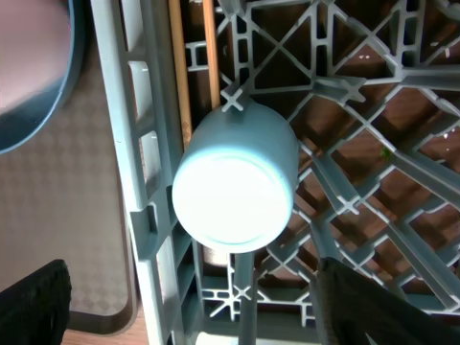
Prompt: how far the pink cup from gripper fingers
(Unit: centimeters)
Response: 17.0cm

